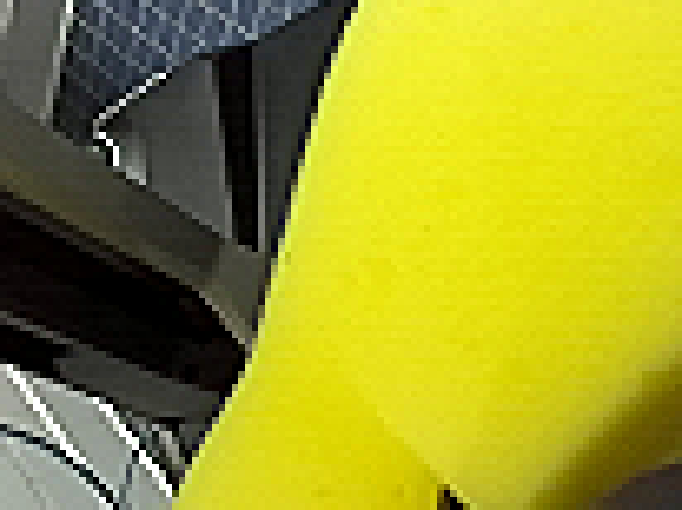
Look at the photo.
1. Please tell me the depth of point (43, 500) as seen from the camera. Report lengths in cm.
106.6 cm.
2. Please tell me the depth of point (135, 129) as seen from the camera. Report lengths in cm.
59.0 cm.
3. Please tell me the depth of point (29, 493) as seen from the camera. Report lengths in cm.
106.6 cm.
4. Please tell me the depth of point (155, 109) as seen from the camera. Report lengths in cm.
56.7 cm.
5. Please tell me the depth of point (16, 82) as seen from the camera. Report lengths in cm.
118.5 cm.
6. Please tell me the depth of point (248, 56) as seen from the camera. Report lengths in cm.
55.1 cm.
